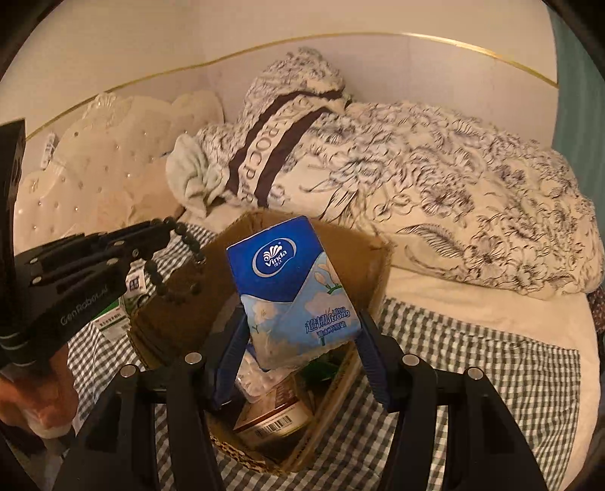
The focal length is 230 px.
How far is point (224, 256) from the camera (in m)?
0.33
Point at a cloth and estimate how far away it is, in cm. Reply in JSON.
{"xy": [360, 435], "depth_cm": 22.7}
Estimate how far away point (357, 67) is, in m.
0.80
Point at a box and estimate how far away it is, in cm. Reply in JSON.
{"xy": [165, 331], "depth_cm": 25.6}
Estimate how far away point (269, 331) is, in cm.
10.4
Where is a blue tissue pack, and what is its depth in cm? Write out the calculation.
Position in the image: (297, 304)
Edge pixels: (246, 314), (336, 274)
Size in the image = sqrt((336 - 246)^2 + (314 - 274)^2) = 98 px
Actual size ≈ 4.8 cm
Distance from the camera = focal length * actual size / size in the image = 230 * 4.8 / 98 = 11.3 cm
